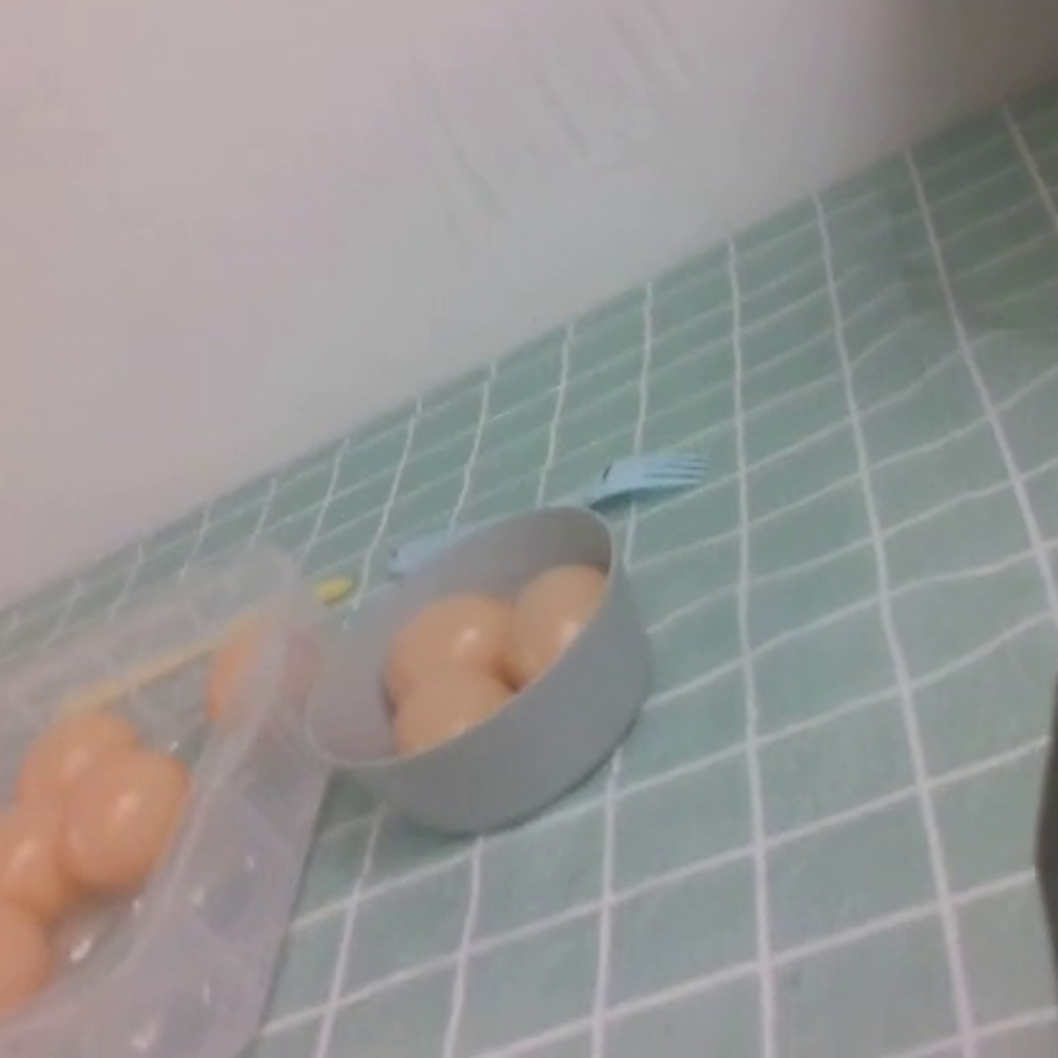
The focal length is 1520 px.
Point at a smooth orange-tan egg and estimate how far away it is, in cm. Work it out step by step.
Pixel: (122, 811)
Opposite edges: (92, 888), (147, 750)
Size in the image = sqrt((147 - 92)**2 + (888 - 750)**2) = 149 px
Physical size ~ 5.2 cm
Distance = focal length * physical size / size in the image = 1520 * 5.2 / 149 = 53.0 cm
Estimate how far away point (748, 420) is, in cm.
61.6
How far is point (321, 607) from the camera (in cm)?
62.0
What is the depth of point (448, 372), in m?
0.847
